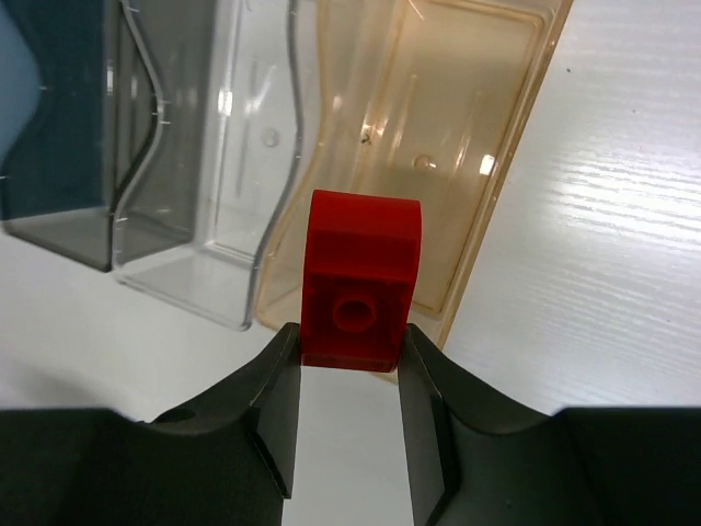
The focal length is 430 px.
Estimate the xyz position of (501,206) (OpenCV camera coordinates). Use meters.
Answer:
(0.067, -0.029, 0.203)

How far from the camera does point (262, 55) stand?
0.743 ft

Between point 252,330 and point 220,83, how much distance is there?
14.6 centimetres

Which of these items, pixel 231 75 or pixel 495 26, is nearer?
pixel 495 26

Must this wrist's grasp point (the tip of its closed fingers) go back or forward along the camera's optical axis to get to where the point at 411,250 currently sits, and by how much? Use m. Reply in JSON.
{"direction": "back", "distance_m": 0.029}

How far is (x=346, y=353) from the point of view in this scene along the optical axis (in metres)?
0.135

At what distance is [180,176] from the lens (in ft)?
0.828

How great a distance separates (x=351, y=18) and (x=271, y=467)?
20.1 cm

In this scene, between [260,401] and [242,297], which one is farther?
[242,297]

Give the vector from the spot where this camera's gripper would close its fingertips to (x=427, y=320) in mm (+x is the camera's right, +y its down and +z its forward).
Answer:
(39, 6, 79)

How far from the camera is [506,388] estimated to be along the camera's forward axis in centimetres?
22.4

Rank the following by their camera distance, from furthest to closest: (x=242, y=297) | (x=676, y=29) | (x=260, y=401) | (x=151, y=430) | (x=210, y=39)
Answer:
1. (x=242, y=297)
2. (x=210, y=39)
3. (x=676, y=29)
4. (x=260, y=401)
5. (x=151, y=430)

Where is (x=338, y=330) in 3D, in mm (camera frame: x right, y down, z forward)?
(-6, 19, 131)

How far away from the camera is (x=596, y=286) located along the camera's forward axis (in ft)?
0.648

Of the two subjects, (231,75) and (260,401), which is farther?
(231,75)

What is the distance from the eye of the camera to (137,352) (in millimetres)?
313

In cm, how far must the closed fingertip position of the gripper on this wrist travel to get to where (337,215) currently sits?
4.7

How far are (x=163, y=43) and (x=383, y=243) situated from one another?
0.212 m

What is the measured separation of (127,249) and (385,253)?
0.515 ft

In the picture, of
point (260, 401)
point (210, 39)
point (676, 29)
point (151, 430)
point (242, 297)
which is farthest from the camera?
point (242, 297)

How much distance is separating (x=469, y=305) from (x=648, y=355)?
0.084 meters

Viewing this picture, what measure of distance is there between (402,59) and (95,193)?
21.5 centimetres

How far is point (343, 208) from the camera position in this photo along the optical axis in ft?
0.396

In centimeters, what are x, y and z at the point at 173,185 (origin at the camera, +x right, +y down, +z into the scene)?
(-10.7, -4.8, 24.8)

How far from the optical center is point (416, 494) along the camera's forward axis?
0.342 feet

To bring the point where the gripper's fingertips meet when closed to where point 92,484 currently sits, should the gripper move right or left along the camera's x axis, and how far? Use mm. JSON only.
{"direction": "left", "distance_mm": 19}

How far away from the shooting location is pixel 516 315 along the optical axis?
8.39 inches
